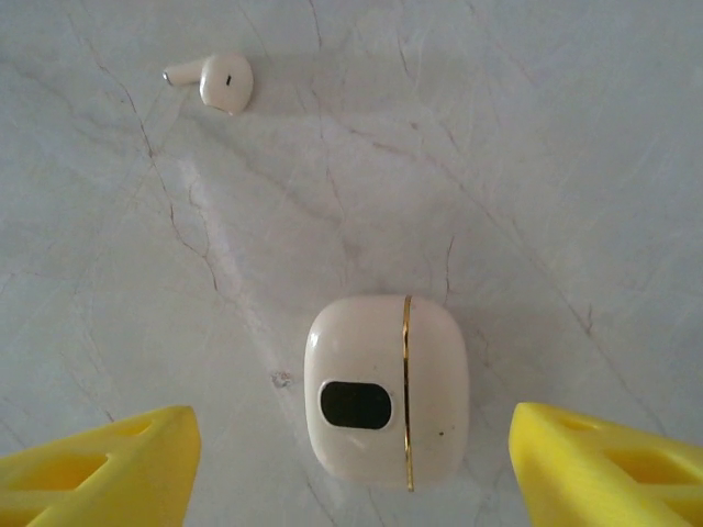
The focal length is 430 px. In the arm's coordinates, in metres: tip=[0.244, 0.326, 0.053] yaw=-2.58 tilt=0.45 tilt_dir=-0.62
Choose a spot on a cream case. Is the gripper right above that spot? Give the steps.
Cream case: at (387, 362)
Where the gripper would land: (365, 398)
Error right in the image ≈ 0.005 m
Error up in the image ≈ 0.008 m
Image right, in the arm's axes = (cos(yaw), sin(yaw)) = (cos(-2.58), sin(-2.58)) = (-0.846, -0.533)
Image up, in the arm's axes = (-sin(yaw), cos(yaw)) = (0.533, -0.846)
Move = error right × image right + error up × image up = 0.005 × (-0.846, -0.533) + 0.008 × (0.533, -0.846) = (0.000, -0.009) m
Target = tip + move = (0.244, 0.326) + (0.000, -0.009) = (0.244, 0.317) m
Distance to move = √(0.000² + (-0.009)²) = 0.009 m
Lined up (within 0.02 m)? 0.009 < 0.02, so yes
